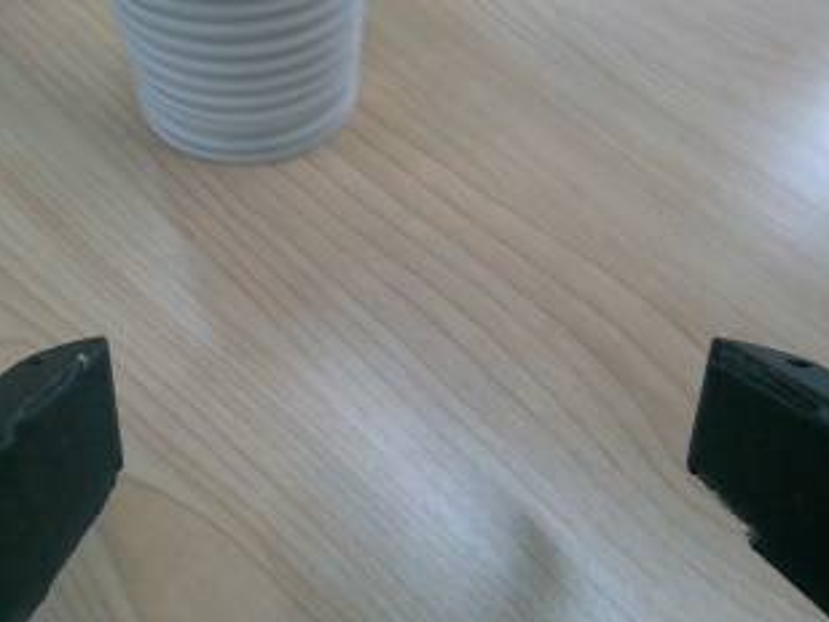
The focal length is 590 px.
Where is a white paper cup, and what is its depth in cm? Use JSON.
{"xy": [242, 63], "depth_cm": 15.4}
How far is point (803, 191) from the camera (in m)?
0.186
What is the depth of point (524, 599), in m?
0.120
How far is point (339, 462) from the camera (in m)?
0.134
